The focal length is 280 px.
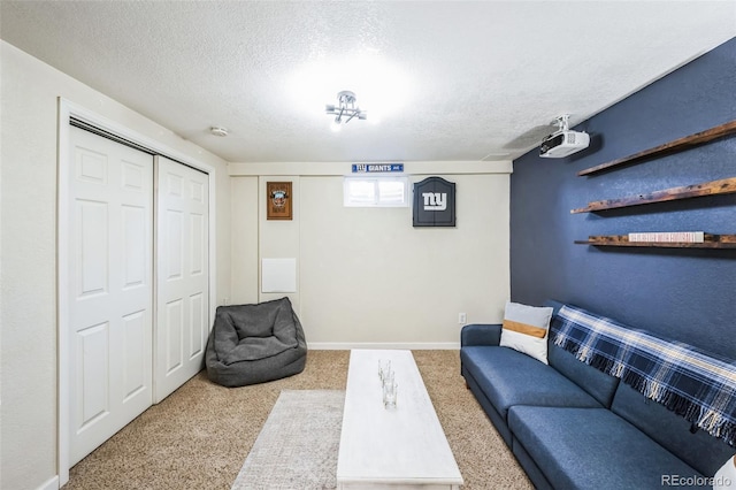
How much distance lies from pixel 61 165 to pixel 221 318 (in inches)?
81.4

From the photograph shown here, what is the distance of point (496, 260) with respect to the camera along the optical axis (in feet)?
12.3

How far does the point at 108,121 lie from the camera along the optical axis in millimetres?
1959

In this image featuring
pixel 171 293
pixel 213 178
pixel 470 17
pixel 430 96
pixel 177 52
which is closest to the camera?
pixel 470 17

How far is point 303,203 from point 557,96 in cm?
286

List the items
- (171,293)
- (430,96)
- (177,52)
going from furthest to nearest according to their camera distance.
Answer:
1. (171,293)
2. (430,96)
3. (177,52)

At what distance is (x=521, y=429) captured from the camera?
165cm

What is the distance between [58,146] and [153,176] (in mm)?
840

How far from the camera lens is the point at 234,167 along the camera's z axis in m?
3.70

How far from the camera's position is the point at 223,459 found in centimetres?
186

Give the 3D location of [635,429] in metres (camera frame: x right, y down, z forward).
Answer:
(1.45, 1.00, 1.55)

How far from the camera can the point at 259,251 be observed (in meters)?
3.76

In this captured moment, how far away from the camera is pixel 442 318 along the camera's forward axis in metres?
3.75

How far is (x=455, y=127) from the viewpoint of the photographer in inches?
99.7

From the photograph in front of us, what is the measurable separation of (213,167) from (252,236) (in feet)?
3.13

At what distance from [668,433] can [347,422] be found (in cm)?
161

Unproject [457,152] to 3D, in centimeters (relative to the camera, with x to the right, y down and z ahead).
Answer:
(104, -108, 333)

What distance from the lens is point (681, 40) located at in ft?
4.63

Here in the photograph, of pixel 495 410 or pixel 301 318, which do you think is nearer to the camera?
pixel 495 410

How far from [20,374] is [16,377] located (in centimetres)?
2

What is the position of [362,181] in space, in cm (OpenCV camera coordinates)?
(-7, -85, 377)

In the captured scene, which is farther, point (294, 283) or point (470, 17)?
point (294, 283)

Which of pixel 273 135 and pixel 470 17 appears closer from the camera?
pixel 470 17
